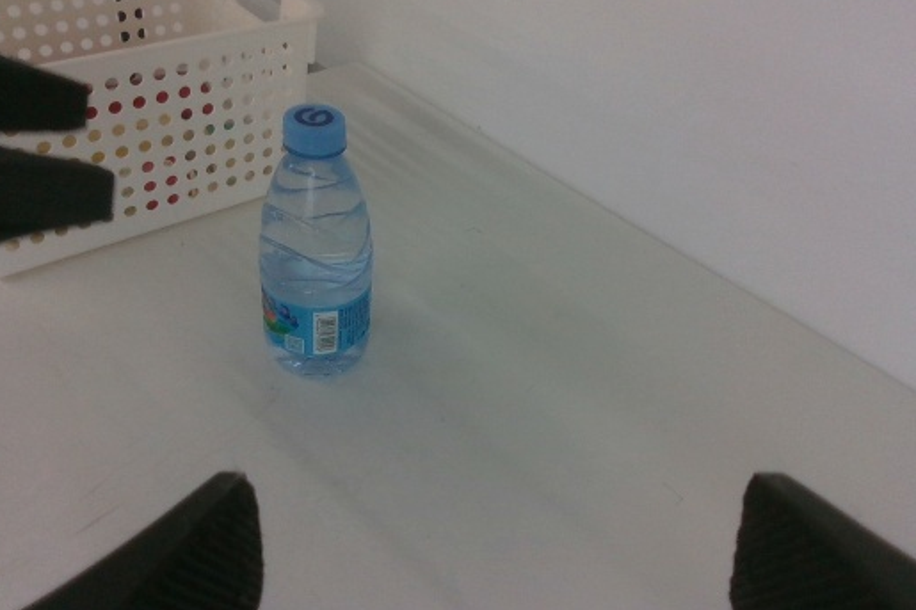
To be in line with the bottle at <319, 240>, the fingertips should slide 82 mm to the left.
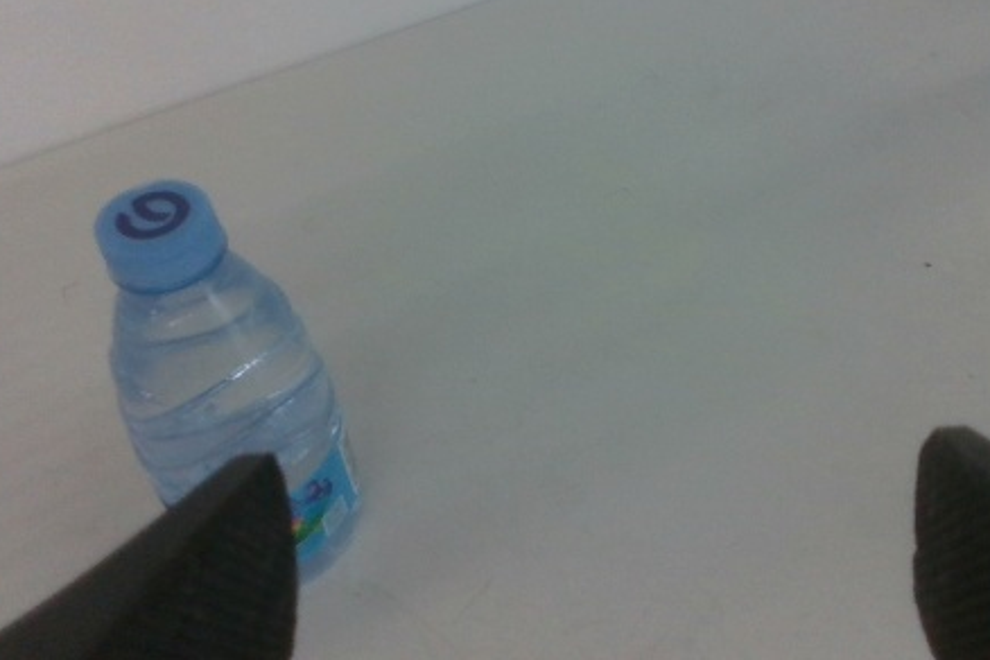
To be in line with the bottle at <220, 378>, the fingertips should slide 110 mm to the left.
